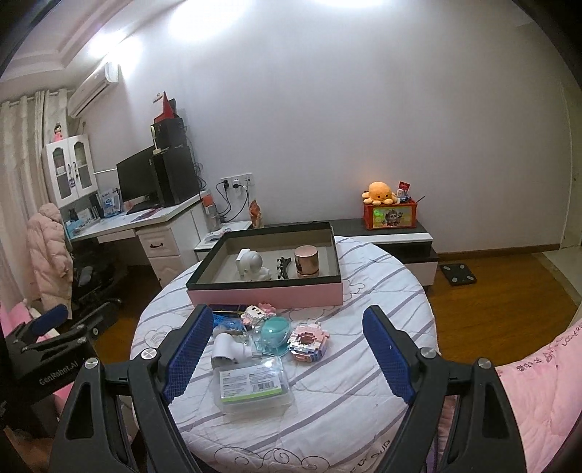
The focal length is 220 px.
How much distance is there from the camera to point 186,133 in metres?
1.40

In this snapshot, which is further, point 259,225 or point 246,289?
point 259,225

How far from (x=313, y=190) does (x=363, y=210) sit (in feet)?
1.22

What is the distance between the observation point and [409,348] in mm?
73

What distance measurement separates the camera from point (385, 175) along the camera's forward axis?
134.5cm

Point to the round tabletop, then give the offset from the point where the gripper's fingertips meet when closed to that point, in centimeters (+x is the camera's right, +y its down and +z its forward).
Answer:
[364,382], offset (9.3, 12.5, 9.7)

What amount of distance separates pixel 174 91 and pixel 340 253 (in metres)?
1.73

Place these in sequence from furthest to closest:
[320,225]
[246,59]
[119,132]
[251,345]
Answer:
[119,132] → [246,59] → [320,225] → [251,345]

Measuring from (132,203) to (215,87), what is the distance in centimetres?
128.5

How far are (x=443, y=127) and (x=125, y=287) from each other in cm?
315.9

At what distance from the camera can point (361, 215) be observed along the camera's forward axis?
1.50 metres

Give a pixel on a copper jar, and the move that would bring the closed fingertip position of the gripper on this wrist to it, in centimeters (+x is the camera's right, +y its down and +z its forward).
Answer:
[306, 261], offset (3.6, -1.5, 28.8)

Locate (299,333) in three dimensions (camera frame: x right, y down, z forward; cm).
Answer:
(1.8, 11.6, 29.6)

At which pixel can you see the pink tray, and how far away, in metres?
(269,293), 0.369 metres

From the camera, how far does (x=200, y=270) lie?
1.463ft

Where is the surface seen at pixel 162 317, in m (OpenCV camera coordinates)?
(-0.250, 0.136, 0.386)

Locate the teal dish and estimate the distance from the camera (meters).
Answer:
(274, 329), 0.312 meters

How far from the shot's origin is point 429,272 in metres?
1.19

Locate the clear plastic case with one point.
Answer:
(252, 383)

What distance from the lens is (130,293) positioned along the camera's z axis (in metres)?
1.81

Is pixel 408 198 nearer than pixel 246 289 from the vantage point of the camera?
No

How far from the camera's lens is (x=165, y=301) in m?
0.43
